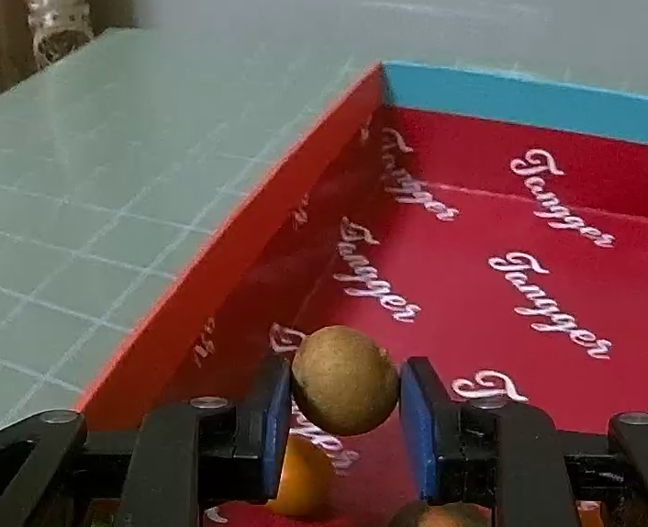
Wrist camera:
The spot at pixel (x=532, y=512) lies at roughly 7.4 centimeters from the camera.
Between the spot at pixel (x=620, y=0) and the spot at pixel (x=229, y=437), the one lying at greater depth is the spot at pixel (x=620, y=0).
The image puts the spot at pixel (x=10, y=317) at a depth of 24.3 centimeters.
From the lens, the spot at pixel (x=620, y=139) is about 26.2 centimeters away.
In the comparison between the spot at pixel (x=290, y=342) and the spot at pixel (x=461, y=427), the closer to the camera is the spot at pixel (x=461, y=427).
